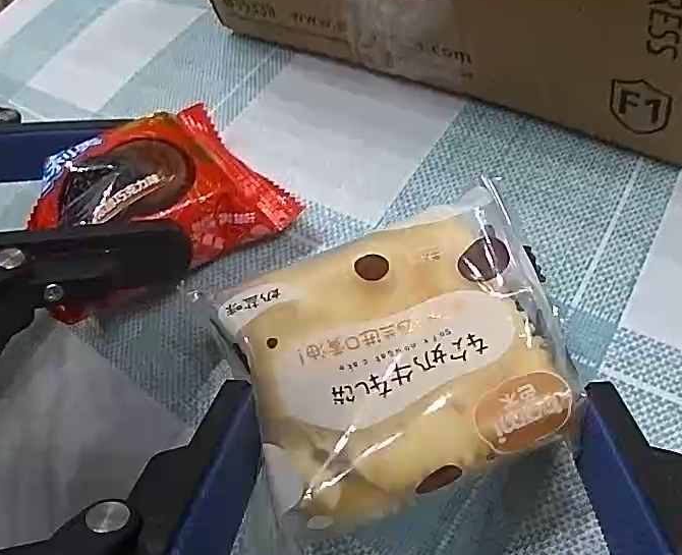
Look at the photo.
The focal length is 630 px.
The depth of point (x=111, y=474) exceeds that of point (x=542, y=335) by 4.2 cm.
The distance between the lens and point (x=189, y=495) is 8.6 cm.
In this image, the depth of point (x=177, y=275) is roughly 16.5 cm.
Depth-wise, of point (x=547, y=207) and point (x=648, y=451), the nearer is point (x=648, y=451).
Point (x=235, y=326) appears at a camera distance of 13.2 cm.
